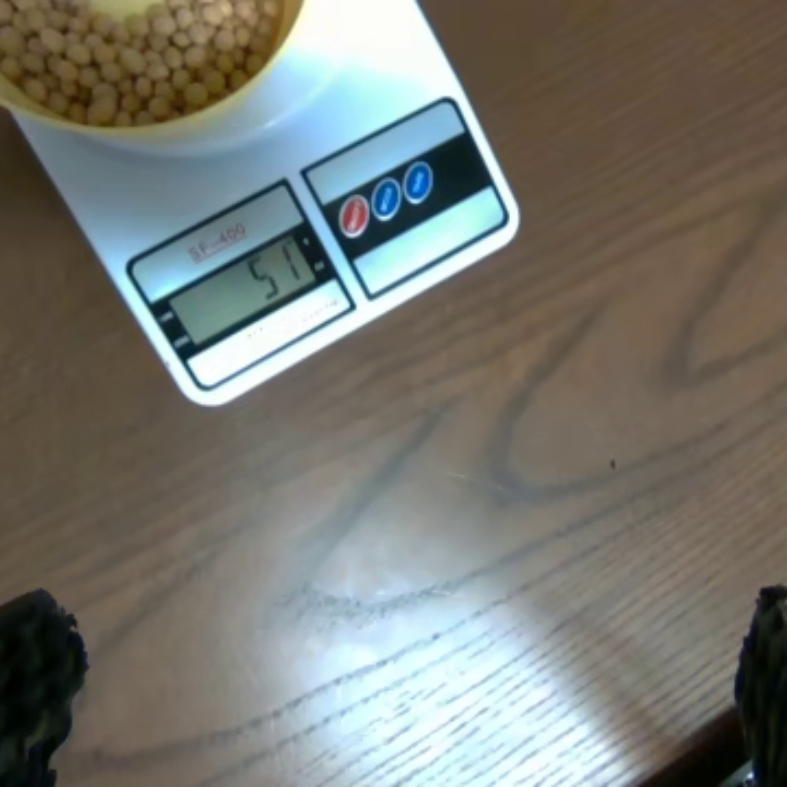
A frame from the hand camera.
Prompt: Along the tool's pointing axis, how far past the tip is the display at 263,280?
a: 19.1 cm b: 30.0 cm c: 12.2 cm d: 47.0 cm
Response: a

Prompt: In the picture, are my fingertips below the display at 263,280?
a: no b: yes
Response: b

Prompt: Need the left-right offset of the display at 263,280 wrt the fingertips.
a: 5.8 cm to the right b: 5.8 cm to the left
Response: b

